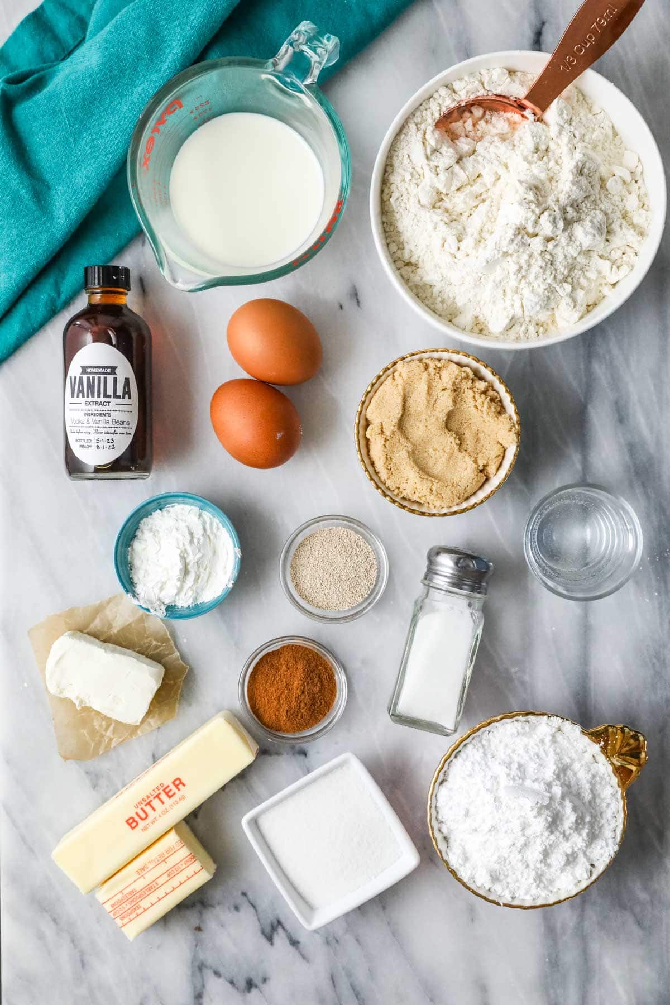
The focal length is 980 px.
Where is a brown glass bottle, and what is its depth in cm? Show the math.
Location: (108, 382)
Endpoints: (105, 266), (108, 477)
Apparent span = sqrt((108 - 105)^2 + (477 - 266)^2) = 211 px
Physical span ≈ 11.3 cm
Distance from the camera = focal length * physical span / apparent span = 980 * 11.3 / 211 = 52.5 cm
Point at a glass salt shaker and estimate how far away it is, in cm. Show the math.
Location: (441, 641)
Endpoints: (421, 728), (461, 551)
Apparent span = sqrt((461 - 421)^2 + (728 - 551)^2) = 181 px
Physical span ≈ 10.1 cm
Distance from the camera = focal length * physical span / apparent span = 980 * 10.1 / 181 = 54.7 cm
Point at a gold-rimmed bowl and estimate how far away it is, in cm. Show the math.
Location: (613, 750)
Endpoints: (436, 850), (645, 740)
Apparent span = sqrt((645 - 436)^2 + (850 - 740)^2) = 236 px
Physical span ≈ 12.7 cm
Distance from the camera = focal length * physical span / apparent span = 980 * 12.7 / 236 = 52.7 cm
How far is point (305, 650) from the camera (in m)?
0.56
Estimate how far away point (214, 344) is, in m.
0.56
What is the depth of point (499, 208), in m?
0.50
